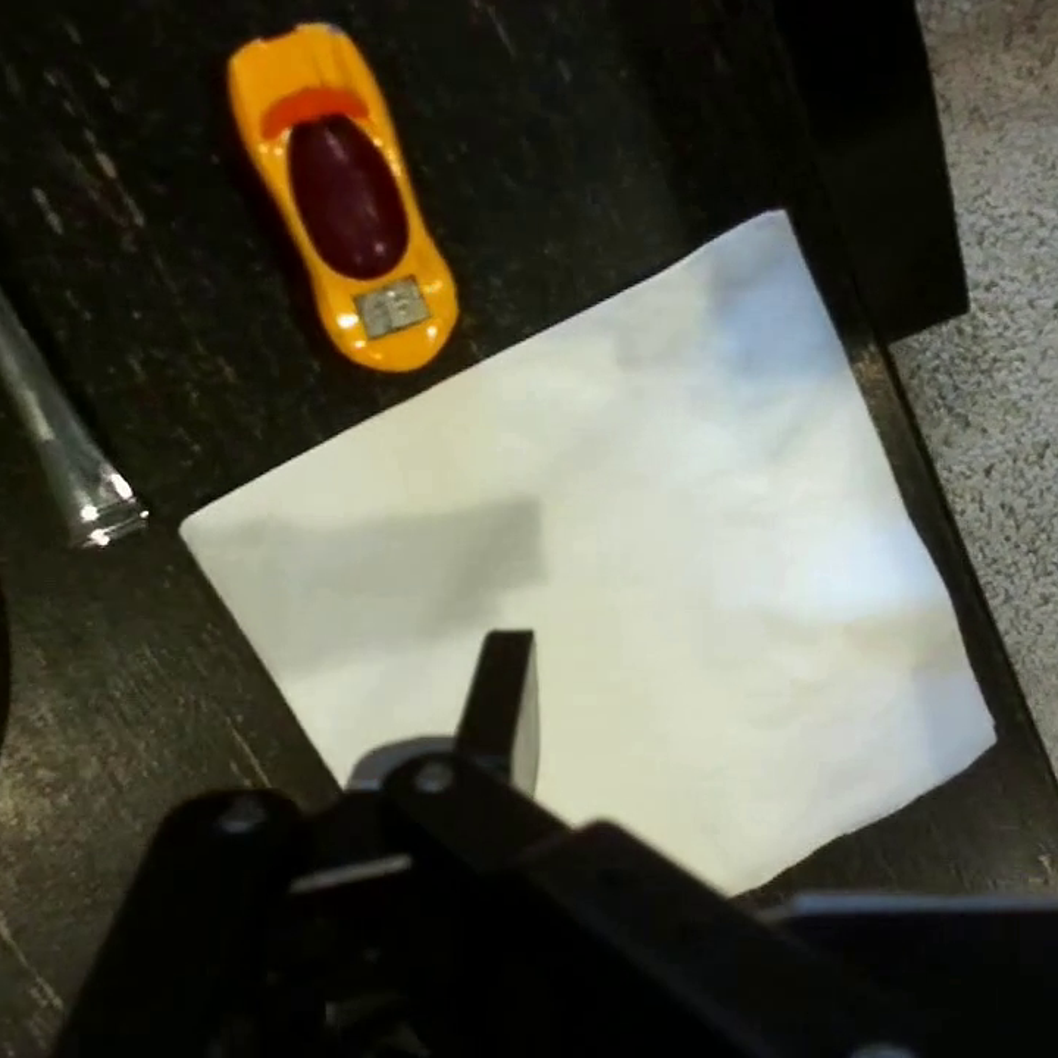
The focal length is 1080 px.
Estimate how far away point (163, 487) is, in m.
0.25
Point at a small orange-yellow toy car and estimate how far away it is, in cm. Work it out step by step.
Position in the image: (303, 90)
Edges: (287, 223), (408, 176)
Size in pixels = sqrt((408 - 287)^2 + (223 - 176)^2) = 130 px
Actual size ≈ 2.8 cm
Depth = focal length * actual size / size in pixels = 1080 * 2.8 / 130 = 23.3 cm
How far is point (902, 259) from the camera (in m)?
0.57
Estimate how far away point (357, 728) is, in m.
0.27
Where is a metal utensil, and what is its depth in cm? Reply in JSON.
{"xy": [100, 509], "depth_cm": 24.8}
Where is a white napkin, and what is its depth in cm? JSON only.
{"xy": [623, 497], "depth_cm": 27.4}
